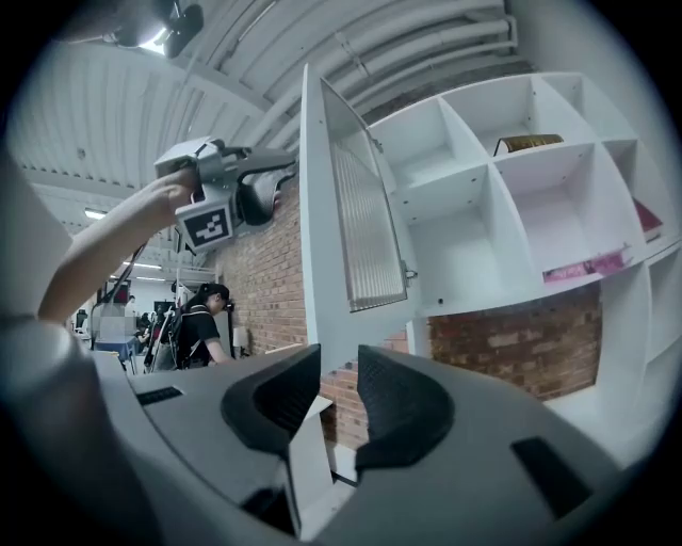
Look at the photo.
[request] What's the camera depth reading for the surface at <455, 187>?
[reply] Approx. 0.359 metres.
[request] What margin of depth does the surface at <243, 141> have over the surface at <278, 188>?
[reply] Approx. 1.009 metres.
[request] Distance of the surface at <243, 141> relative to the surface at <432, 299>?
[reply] Approx. 2.014 metres.
